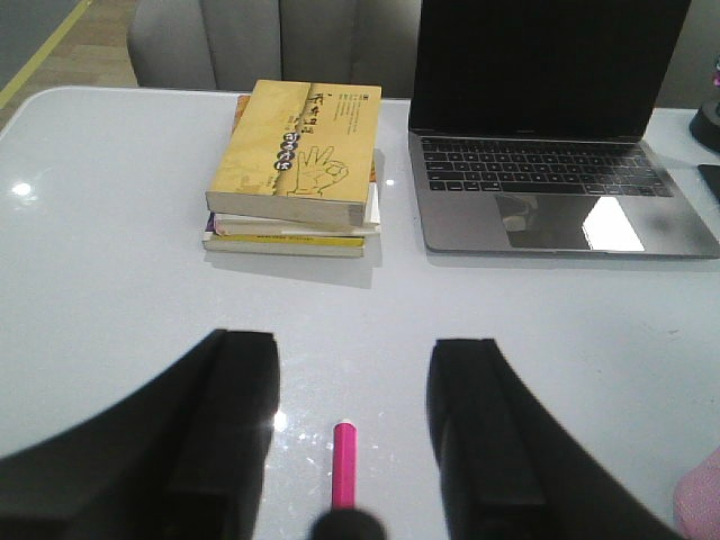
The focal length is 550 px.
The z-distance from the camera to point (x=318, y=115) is 59 centimeters.
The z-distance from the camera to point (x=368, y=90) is 63 centimeters.
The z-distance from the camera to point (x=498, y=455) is 8 centimeters.
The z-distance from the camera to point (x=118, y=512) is 7 centimeters.
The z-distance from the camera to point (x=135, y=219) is 56 centimeters.
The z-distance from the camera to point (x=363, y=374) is 44 centimeters.
